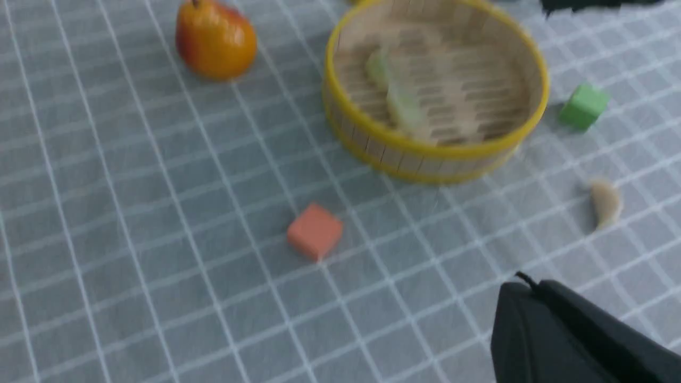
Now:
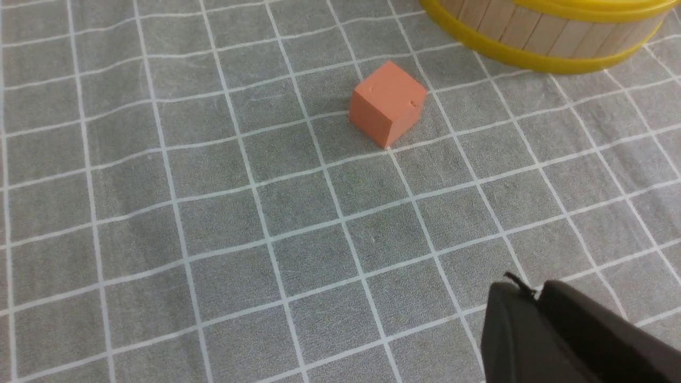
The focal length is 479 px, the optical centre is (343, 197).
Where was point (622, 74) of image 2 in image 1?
[497, 177]
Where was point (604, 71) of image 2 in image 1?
[483, 178]
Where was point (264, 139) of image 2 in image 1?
[223, 266]
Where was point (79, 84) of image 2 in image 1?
[73, 235]
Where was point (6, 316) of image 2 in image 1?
out of view
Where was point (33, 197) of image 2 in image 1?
[50, 337]
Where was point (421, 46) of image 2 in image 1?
[340, 171]
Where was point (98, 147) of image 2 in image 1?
[93, 289]
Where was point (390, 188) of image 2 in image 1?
[321, 297]
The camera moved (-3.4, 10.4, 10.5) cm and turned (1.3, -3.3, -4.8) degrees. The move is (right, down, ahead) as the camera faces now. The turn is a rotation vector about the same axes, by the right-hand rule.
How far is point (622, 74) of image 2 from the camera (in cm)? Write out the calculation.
Same point in image 1: (497, 177)
Lens distortion: small
With the camera's turn undone = (497, 177) rotated by (-1.3, 3.3, 4.8) degrees = (529, 202)
Parallax in y = 202 - 74 = 128 px
Pixels from centre = 202 - 197 = 5 px
Depth = (focal length * move down - pixels from centre * move ahead) / parallax = (479 * 10.4 - 5 * 10.5) / 128 = (4981.6 - 52.5) / 128 = 4929.1 / 128 = 38.5 cm
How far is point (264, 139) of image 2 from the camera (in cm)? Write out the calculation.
Same point in image 1: (223, 266)
Lens distortion: small
With the camera's turn undone = (223, 266) rotated by (-1.3, 3.3, 4.8) degrees = (246, 267)
Parallax in y = 267 - 139 = 128 px
Pixels from centre = 267 - 197 = 70 px
Depth = (focal length * move down - pixels from centre * move ahead) / parallax = (479 * 10.4 - 70 * 10.5) / 128 = (4981.6 - 735) / 128 = 4246.6 / 128 = 33.2 cm
